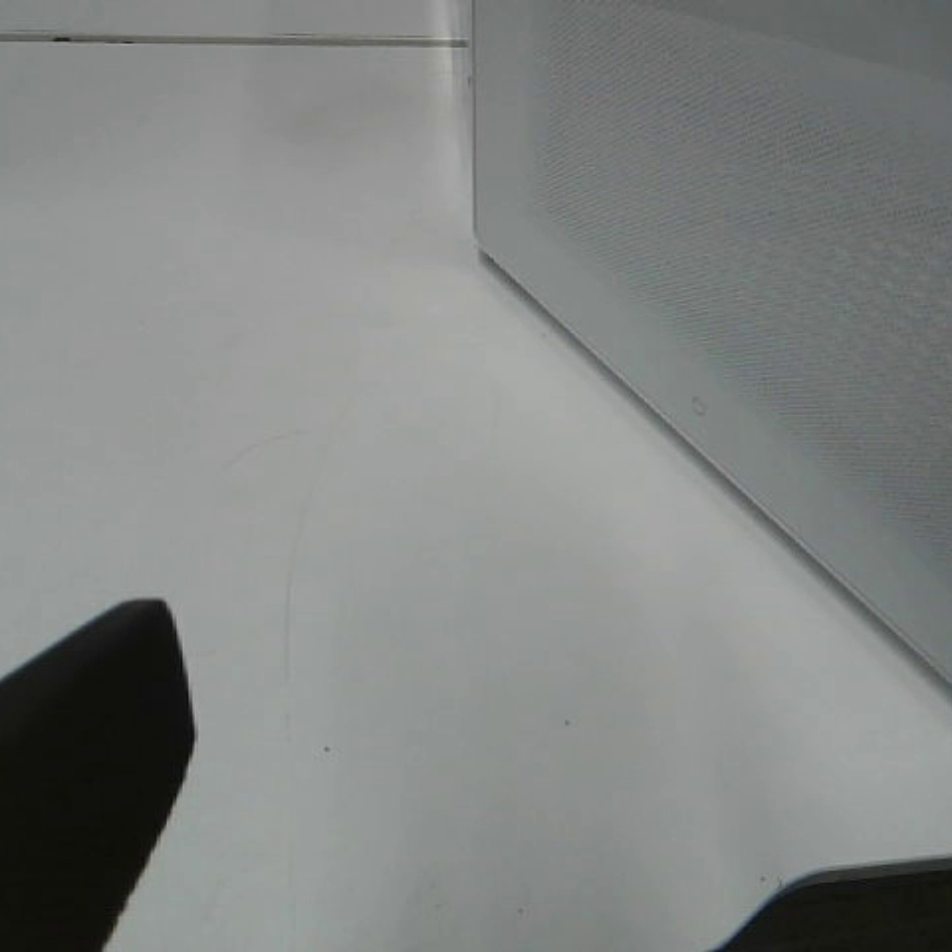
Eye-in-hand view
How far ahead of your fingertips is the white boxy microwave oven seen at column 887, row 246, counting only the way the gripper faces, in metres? About 0.209 metres along the axis.
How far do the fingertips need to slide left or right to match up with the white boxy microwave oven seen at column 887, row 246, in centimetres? I'd say 10.1 centimetres right.
